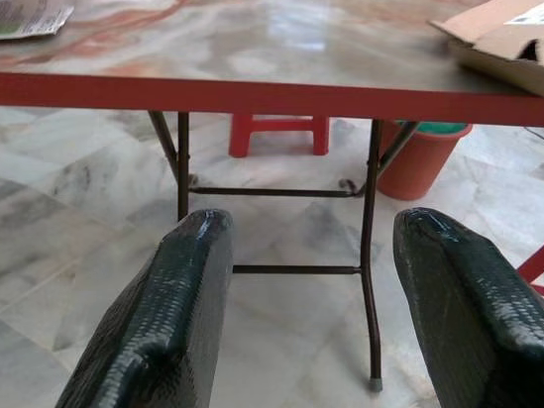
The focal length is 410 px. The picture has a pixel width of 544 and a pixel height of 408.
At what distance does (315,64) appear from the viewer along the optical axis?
213 millimetres

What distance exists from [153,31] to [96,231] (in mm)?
896

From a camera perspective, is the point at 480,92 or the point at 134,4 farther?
the point at 134,4

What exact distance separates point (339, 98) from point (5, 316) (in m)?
0.935

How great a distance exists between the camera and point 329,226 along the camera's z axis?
1073mm

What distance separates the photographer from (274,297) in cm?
91.8

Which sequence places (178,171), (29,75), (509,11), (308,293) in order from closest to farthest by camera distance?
(29,75), (509,11), (178,171), (308,293)

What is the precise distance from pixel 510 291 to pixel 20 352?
974 mm

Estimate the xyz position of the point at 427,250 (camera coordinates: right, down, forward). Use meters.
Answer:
(0.032, 0.009, 0.082)

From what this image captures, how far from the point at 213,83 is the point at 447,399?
16.7 centimetres

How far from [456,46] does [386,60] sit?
40 millimetres

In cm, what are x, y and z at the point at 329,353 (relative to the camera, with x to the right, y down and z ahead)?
(11.8, 30.8, 83.8)

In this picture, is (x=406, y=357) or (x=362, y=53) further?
(x=406, y=357)

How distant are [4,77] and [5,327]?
0.843 m

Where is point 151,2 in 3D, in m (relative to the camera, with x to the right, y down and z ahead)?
(-0.079, -0.132, 0.262)

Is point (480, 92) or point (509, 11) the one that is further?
point (509, 11)

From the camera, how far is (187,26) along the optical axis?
239mm

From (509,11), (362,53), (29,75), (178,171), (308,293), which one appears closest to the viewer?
(29,75)

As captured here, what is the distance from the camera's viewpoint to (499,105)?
20.4 centimetres

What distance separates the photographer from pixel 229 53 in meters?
0.216

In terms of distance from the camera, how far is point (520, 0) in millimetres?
294

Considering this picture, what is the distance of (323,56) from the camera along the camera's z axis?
22.1 cm

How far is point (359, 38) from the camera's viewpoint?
0.798 feet
